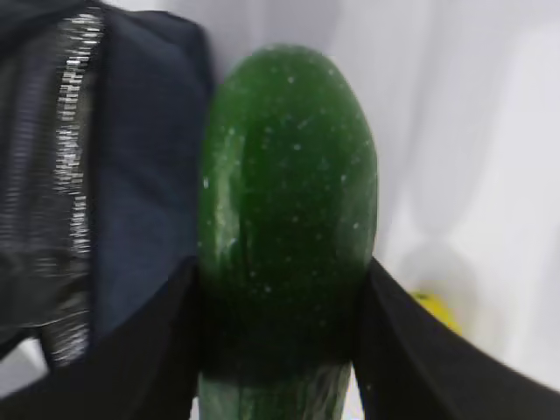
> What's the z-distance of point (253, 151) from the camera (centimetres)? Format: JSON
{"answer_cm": 9.4}
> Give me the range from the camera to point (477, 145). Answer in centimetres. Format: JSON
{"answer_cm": 21.6}
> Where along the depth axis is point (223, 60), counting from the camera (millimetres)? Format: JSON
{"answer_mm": 325}
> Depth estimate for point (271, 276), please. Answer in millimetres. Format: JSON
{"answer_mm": 99}
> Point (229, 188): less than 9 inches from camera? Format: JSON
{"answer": true}
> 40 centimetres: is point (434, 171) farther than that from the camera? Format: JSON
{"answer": false}
